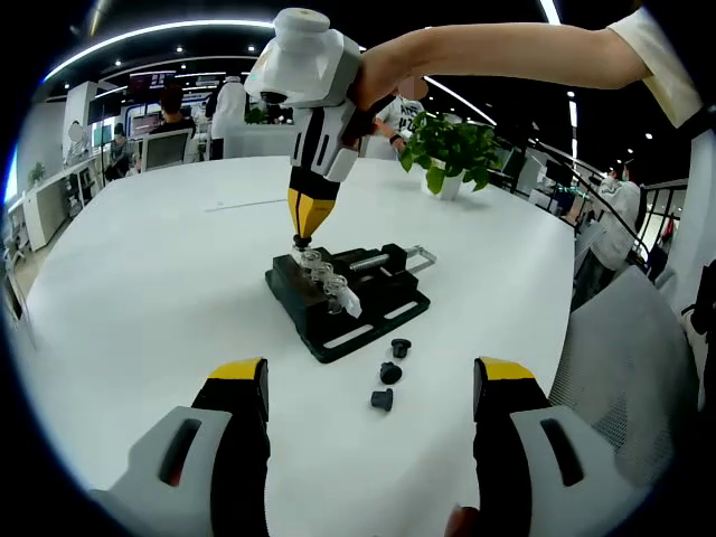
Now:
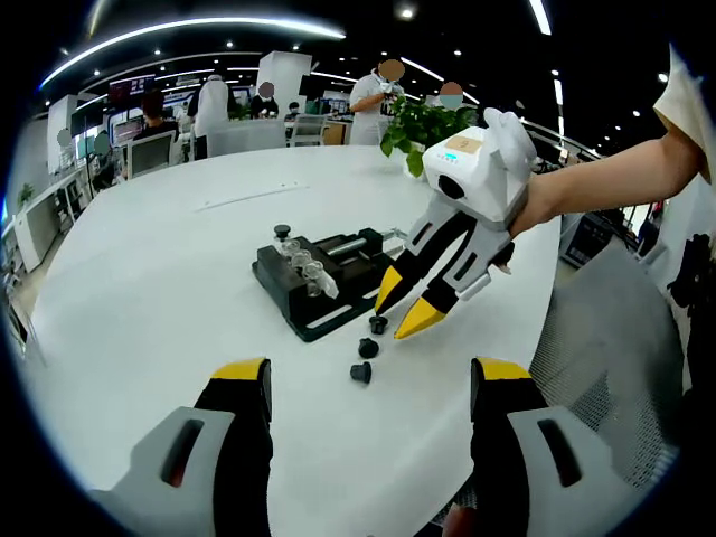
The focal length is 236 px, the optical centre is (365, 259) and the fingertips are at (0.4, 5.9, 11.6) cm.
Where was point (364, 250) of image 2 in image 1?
[386, 266]
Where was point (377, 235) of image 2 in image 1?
[401, 251]
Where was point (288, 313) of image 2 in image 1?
[303, 330]
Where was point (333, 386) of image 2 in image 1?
[351, 411]
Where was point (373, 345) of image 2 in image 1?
[395, 370]
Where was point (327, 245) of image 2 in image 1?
[347, 259]
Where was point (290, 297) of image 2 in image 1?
[308, 313]
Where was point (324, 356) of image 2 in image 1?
[342, 378]
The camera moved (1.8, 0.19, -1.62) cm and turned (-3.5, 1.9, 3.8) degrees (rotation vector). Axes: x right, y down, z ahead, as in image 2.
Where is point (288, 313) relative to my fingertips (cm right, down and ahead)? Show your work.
In image 1: (303, 330)
Lens distortion: too large to triangulate
Depth by eye ≈ 21.6 cm
Right of the camera ≈ -7.5 cm
Down from the camera ≈ 5.2 cm
Offset = (right, down, depth) - fingertips = (-7.5, 5.2, 21.6) - (0.4, 5.9, 11.6) = (-7.9, -0.7, 10.0) cm
If I closed now, would that point be between the fingertips? no
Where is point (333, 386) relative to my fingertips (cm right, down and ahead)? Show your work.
In image 1: (351, 411)
Lens distortion: too large to triangulate
Depth by eye ≈ 17.3 cm
Right of the camera ≈ -2.6 cm
Down from the camera ≈ 10.4 cm
Offset = (right, down, depth) - fingertips = (-2.6, 10.4, 17.3) - (0.4, 5.9, 11.6) = (-3.0, 4.5, 5.7) cm
If I closed now, would that point be between the fingertips? no
